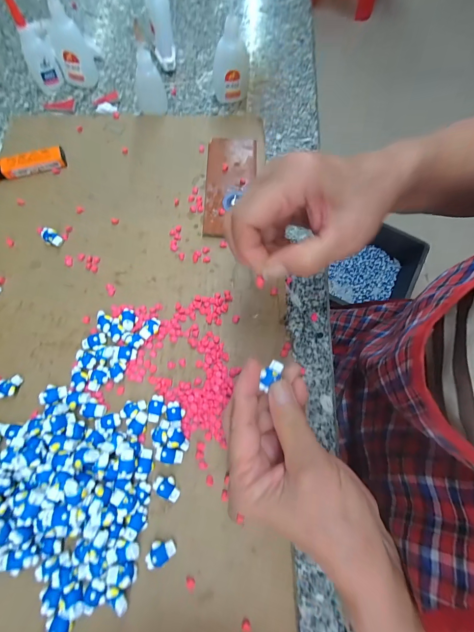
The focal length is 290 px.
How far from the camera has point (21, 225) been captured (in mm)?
309

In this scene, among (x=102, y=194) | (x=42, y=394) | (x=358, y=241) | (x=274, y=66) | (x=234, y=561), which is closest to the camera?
(x=358, y=241)

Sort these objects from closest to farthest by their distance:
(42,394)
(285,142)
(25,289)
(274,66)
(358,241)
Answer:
(358,241) → (42,394) → (25,289) → (285,142) → (274,66)

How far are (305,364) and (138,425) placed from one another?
159mm

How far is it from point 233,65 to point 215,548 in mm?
513

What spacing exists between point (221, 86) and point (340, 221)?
32.5cm

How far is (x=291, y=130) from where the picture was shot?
381 millimetres

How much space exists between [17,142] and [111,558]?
45.8 cm

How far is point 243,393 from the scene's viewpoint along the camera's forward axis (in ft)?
0.62

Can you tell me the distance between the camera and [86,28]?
436 millimetres

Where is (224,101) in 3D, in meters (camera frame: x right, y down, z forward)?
(-0.017, -0.283, 0.392)

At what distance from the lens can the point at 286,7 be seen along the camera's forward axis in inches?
18.62

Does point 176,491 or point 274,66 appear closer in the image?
point 176,491

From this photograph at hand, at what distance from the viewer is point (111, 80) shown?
15.74 inches

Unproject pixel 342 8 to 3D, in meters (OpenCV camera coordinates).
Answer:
(0.619, -1.809, 1.792)

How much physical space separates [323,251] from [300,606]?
25.9 cm

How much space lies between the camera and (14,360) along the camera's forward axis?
0.850 ft

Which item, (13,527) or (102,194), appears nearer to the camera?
(13,527)

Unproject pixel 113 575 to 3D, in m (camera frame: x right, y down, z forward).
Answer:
(-0.090, 0.188, 0.197)

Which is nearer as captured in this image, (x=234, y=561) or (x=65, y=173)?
(x=234, y=561)

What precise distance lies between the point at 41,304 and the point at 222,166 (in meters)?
0.24

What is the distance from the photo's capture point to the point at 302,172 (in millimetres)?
171

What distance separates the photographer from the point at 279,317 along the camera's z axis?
288 millimetres
